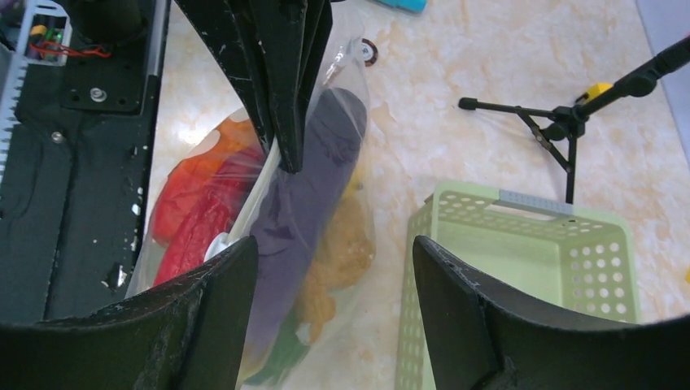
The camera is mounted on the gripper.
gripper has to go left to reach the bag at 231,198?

Yes.

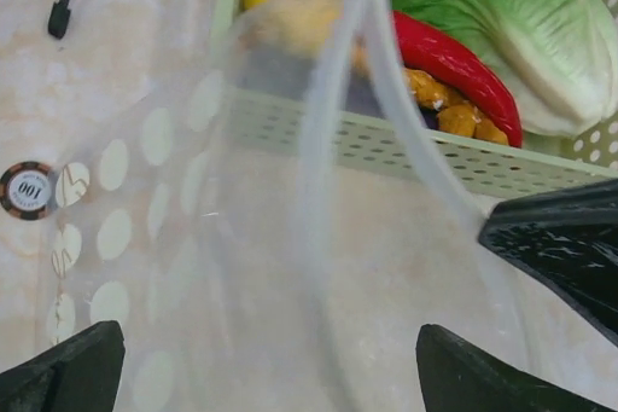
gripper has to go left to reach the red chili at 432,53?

No.

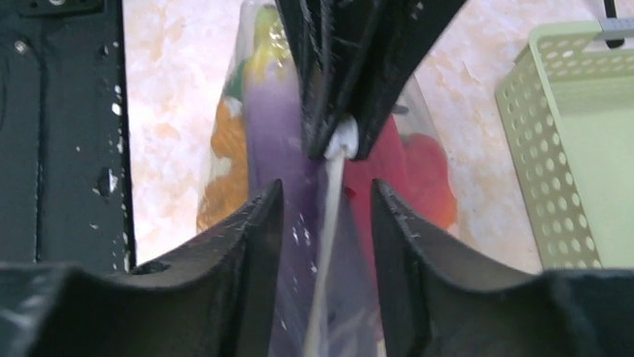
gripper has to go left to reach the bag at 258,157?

Yes.

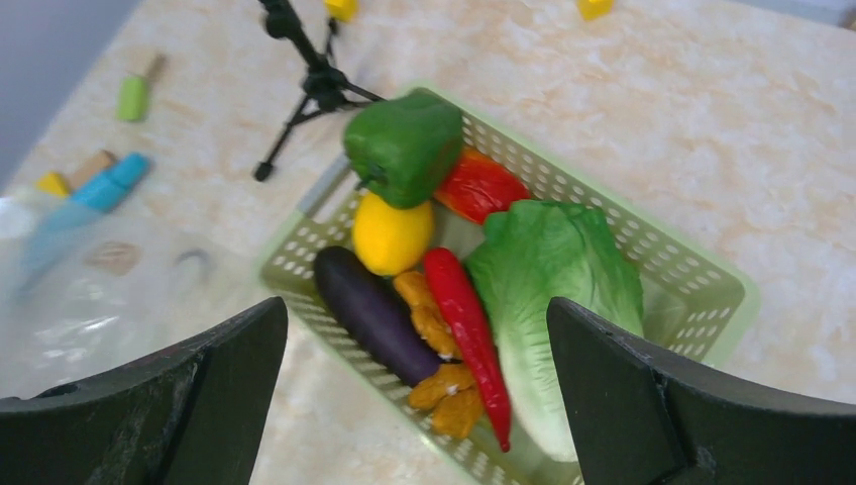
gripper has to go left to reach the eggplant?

Yes.

